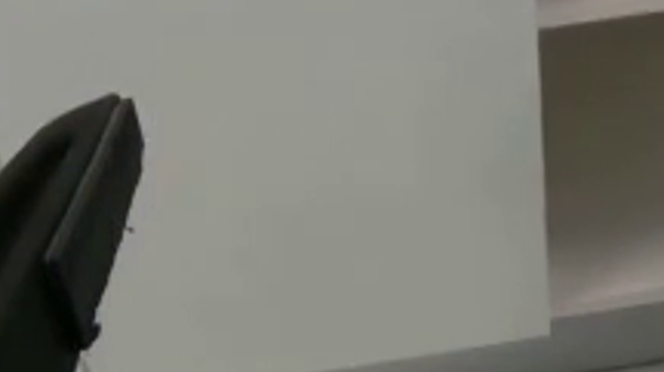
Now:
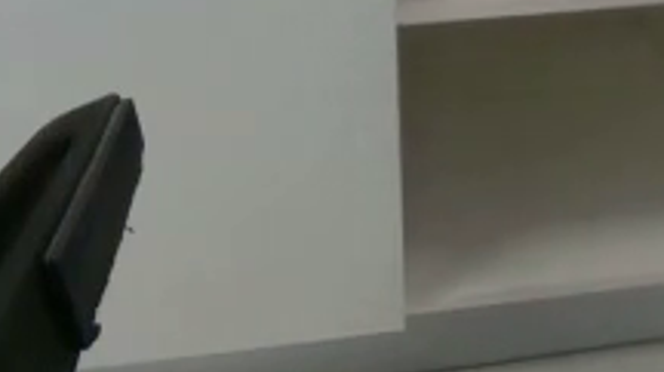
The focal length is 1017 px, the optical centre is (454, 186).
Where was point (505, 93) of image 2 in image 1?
[628, 92]
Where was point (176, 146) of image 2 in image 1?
[322, 161]
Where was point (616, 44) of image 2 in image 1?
out of view
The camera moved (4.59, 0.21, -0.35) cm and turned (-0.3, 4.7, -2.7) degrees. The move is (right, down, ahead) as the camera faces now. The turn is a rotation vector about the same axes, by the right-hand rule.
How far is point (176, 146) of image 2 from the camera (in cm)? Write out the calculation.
Match in image 1: (322, 161)
Lens distortion: small
Without the rotation = (322, 161) rotated by (0.3, -4.7, 2.7) degrees = (238, 147)
Disparity in x = 238 - 176 = 62 px
Pixels from centre = 238 - 454 = -216 px
Depth = (focal length × move right - pixels from centre × move ahead) / disparity = (1017 × 4.59 - (-216) × (-0.35)) / 62 = (4668.03 - 75.6) / 62 = 4592.43 / 62 = 74.1 cm
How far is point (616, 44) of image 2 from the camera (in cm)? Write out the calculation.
Match in image 1: out of view, so can't triangulate
Estimated depth ≈ 118.2 cm
